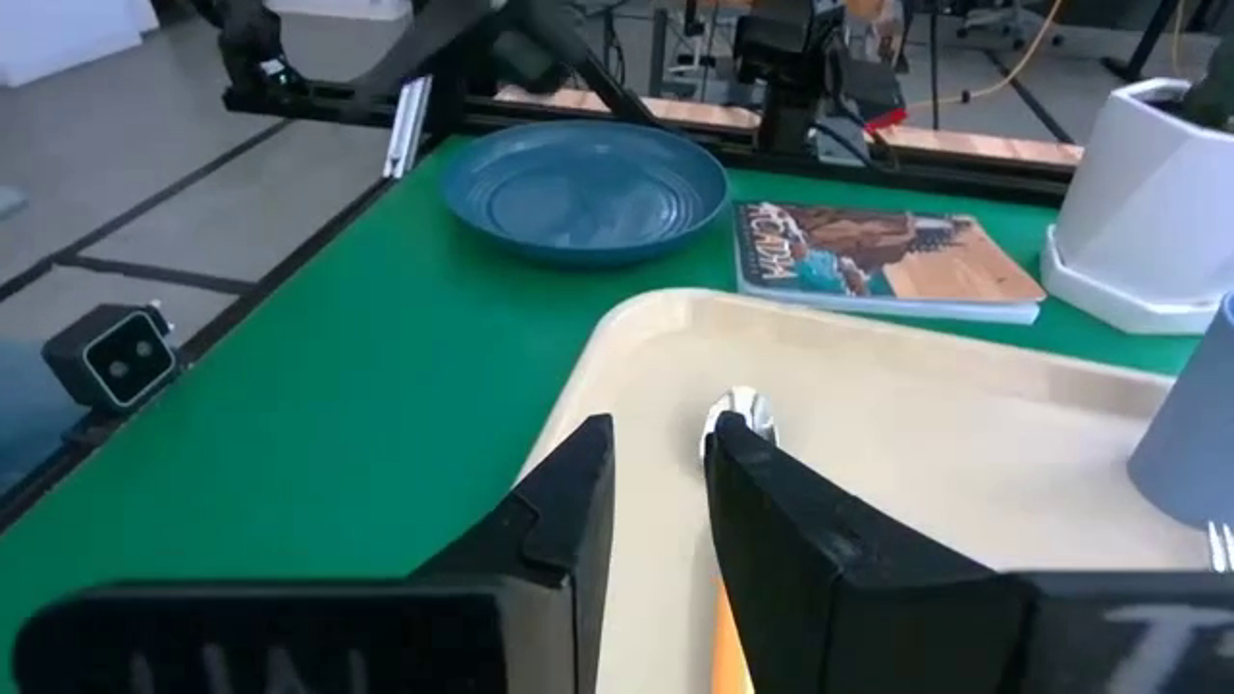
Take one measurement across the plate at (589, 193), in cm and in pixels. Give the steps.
Physical size ≈ 23.6 cm
Edges: (444, 193), (725, 193)
Apparent size = 725 - 444 = 281 px
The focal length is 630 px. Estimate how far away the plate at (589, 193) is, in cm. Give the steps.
Distance from the camera = focal length · physical size / apparent size = 630 · 23.6 / 281 = 52.9 cm
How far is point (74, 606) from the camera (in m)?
0.03
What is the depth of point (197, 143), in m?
2.94
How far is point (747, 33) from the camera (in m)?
0.56
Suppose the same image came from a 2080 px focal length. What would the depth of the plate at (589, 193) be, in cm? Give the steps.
Distance from the camera = focal length · physical size / apparent size = 2080 · 23.6 / 281 = 174.7 cm
